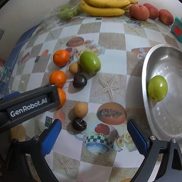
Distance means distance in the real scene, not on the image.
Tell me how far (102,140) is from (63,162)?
10.7 centimetres

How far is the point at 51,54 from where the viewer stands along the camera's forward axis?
0.696 ft

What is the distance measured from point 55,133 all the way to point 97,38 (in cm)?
21.7

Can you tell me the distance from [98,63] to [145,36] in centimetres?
16.4

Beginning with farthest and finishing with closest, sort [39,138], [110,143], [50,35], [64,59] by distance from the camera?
[50,35]
[64,59]
[110,143]
[39,138]

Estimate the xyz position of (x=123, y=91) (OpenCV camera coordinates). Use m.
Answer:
(0.057, 0.001, 0.146)

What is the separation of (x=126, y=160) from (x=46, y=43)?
1.266ft

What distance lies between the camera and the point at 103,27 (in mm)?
193

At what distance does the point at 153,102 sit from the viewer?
125 millimetres

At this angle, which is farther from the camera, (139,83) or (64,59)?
(64,59)

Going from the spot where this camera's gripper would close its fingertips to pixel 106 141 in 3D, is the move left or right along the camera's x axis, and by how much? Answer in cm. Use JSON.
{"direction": "right", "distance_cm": 2.2}

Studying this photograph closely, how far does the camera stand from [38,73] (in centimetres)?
20.6

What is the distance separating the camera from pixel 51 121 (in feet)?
0.53

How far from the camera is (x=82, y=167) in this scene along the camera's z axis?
123mm

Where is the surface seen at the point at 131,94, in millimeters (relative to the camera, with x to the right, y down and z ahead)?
(73, 5, 142)

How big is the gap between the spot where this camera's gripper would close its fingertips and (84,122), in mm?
19

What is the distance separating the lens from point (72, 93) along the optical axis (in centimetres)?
16.6

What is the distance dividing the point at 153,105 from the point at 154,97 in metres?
0.03

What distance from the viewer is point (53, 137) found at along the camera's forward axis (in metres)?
0.08

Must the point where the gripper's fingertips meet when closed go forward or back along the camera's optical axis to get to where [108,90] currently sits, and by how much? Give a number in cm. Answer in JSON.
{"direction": "forward", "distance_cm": 2.6}

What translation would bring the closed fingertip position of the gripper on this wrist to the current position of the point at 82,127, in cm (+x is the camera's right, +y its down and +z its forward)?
(-1.9, 1.5, 0.2)

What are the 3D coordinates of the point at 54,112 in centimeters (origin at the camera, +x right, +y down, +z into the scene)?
(-7.8, 4.4, 16.5)

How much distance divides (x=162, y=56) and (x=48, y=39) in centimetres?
34.0

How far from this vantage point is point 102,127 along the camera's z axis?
13.8 cm

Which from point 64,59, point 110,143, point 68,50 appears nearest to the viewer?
point 110,143

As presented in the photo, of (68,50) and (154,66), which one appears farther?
(68,50)

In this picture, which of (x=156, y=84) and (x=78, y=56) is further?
(x=78, y=56)
